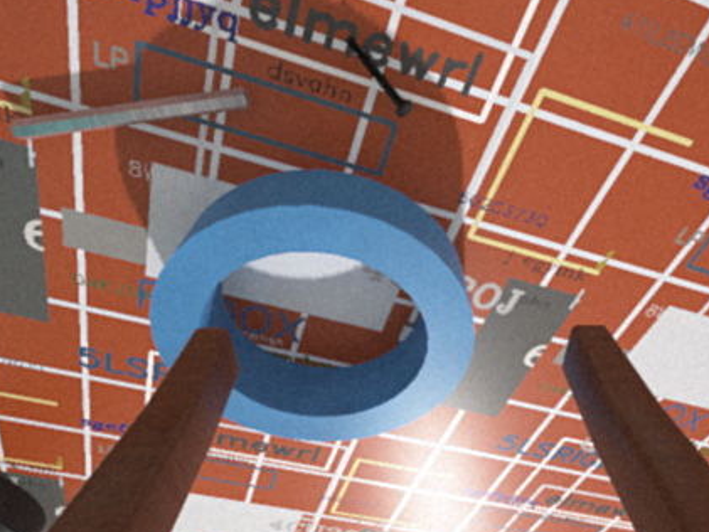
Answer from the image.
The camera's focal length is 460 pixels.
Prompt: Which is more close to camera, the bolt at x=381, y=78 or the spot at pixel x=457, y=487?
Response: The bolt at x=381, y=78.

Prompt: Which is more close to camera, the spot at pixel x=598, y=32 or the spot at pixel x=278, y=492?
Response: The spot at pixel x=598, y=32.

Prompt: Which is more close to camera, the spot at pixel x=142, y=423 or the spot at pixel x=565, y=403?
Response: The spot at pixel x=142, y=423.

Prompt: how far away is the spot at pixel x=623, y=319 from the camera in this shot
I need it in centimeters.
Response: 17.3 centimeters.

Prompt: The spot at pixel x=511, y=243 is how far from the camera, in centimeters?
Response: 15.6 centimeters.

Prompt: Any idea how far the spot at pixel x=511, y=243 is from the spot at pixel x=565, y=403, in centimeters?
Response: 9.4 centimeters.

Prompt: Calculate the distance from the spot at pixel x=457, y=487 to the bolt at x=381, y=78. I need it in centimeters.
Response: 21.7 centimeters.

